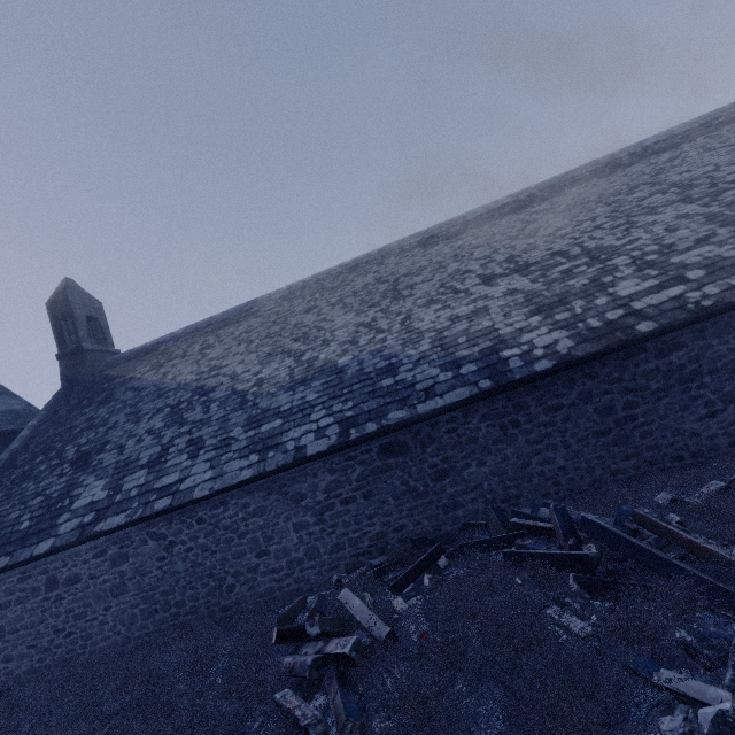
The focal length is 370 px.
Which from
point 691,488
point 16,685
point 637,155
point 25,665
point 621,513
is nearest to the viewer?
point 621,513

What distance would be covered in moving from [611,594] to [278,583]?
607cm

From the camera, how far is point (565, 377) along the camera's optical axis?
726 cm

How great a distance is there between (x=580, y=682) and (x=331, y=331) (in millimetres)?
9084

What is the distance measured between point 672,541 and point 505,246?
9.08 meters

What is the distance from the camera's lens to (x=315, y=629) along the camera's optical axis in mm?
5102

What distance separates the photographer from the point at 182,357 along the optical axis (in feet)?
43.3

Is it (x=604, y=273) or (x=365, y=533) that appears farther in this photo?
(x=604, y=273)

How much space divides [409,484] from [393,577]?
169 centimetres

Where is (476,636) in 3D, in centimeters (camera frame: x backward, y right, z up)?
(-449, 133, -329)

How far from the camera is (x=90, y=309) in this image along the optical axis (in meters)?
16.0

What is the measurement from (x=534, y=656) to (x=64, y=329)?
19.0 meters

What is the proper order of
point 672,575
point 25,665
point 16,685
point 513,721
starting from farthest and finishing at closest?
point 25,665, point 16,685, point 672,575, point 513,721

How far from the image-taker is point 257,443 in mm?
8414

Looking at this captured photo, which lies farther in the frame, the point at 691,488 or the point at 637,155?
the point at 637,155

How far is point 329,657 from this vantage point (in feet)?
15.9

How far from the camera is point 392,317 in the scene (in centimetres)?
1039

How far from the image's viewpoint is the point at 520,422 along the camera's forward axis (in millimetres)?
7301

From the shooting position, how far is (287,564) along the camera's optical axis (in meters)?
7.69

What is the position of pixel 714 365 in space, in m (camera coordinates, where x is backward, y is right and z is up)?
(-6.93, 6.55, 0.03)

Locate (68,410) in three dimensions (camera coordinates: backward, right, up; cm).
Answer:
(-1319, -1074, -155)

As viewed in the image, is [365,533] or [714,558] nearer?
[714,558]

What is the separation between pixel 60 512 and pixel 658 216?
17.1 m
